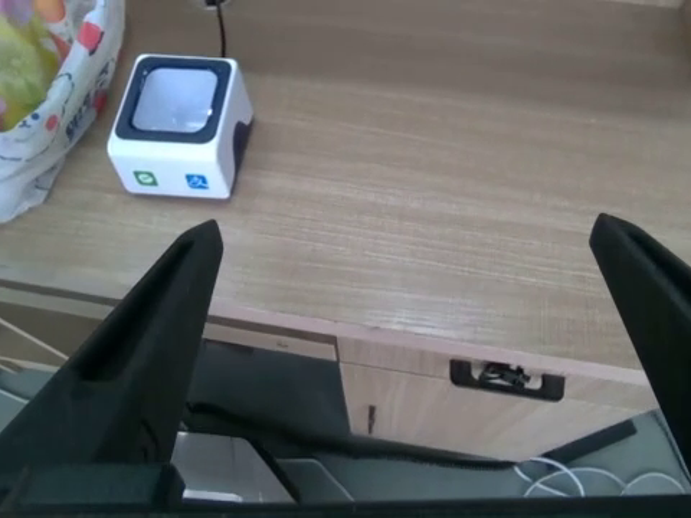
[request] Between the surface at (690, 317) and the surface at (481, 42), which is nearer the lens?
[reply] surface at (690, 317)
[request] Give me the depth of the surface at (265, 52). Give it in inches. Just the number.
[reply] 21.2
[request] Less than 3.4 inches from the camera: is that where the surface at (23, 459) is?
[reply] yep
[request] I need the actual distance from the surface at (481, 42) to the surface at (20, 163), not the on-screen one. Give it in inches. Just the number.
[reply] 19.0
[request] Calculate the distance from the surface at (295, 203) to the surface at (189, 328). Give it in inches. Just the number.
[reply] 13.6
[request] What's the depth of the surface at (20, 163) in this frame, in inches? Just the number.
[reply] 16.5
